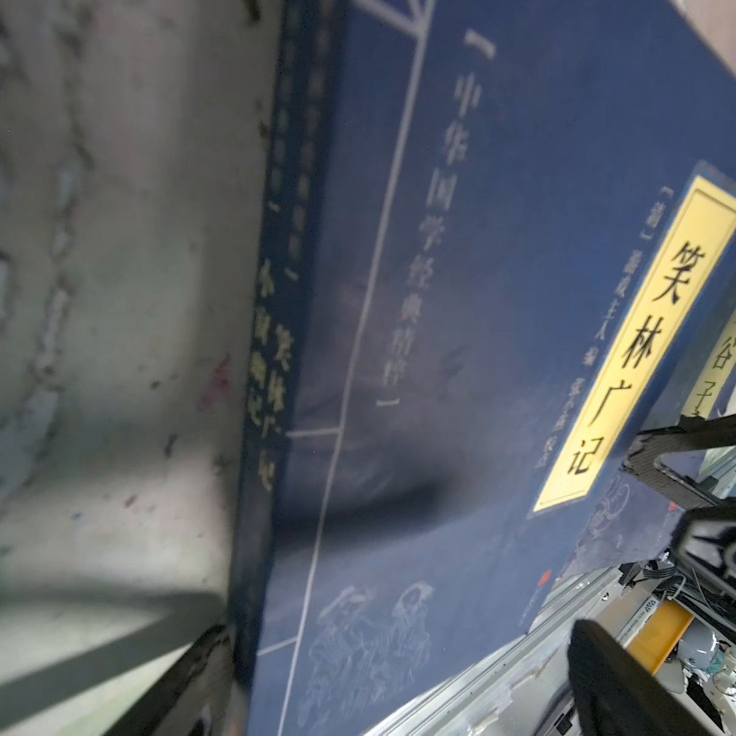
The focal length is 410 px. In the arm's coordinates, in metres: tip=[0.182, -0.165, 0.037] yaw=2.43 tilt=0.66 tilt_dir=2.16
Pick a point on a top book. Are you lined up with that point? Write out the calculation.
Top book: pixel (528, 177)
Spot straight below the gripper: (375, 612)
Gap right in the image ≈ 0.033 m
Gap up in the image ≈ 0.085 m
Image right, in the arm's axes = (cos(yaw), sin(yaw)) = (cos(2.43), sin(2.43)) = (-0.757, 0.653)
Image up, in the arm's axes = (-sin(yaw), cos(yaw)) = (-0.653, -0.757)
Move = gap right * image right + gap up * image up = 0.033 * (-0.757, 0.653) + 0.085 * (-0.653, -0.757) = (-0.080, -0.043) m
Target = tip + move = (0.182, -0.165) + (-0.080, -0.043) = (0.102, -0.208) m
Length of the move = sqrt((-0.080)^2 + (-0.043)^2) = 0.091 m
Lined up (within 0.02 m)? 0.091 >= 0.02, so no
